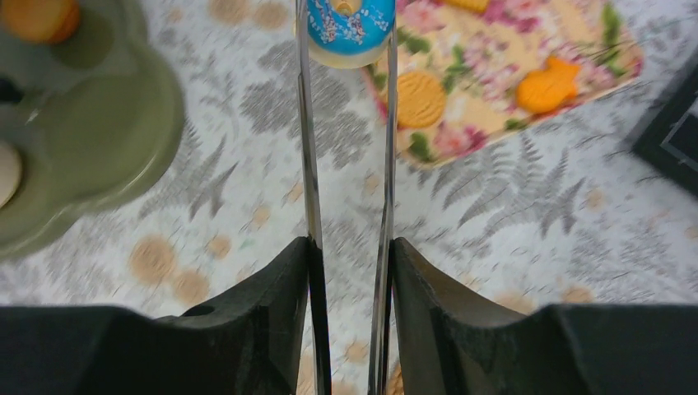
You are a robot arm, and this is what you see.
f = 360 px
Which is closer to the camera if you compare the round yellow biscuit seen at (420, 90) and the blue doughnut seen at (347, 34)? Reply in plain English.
The blue doughnut is the nearer one.
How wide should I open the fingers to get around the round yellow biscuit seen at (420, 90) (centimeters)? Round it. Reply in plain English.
About 4 cm.
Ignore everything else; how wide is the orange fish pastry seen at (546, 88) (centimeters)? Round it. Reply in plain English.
3 cm, roughly.
